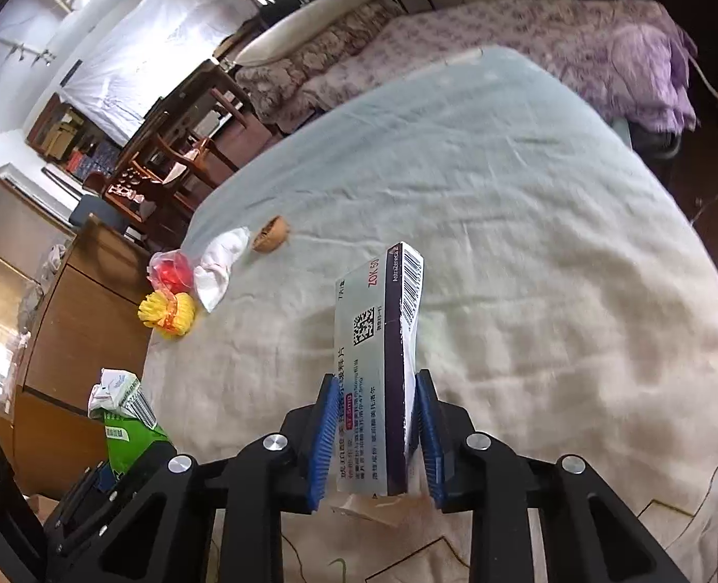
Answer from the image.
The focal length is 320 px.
**Depth estimate for point [602, 262], please. (in millimetres) Digits only.**
105

**i need the depth for point [272, 202]
(in millimetres) Digits only.**
280

**From the camera's point of view, which is nearer: point [362, 114] or point [309, 228]?**
point [309, 228]

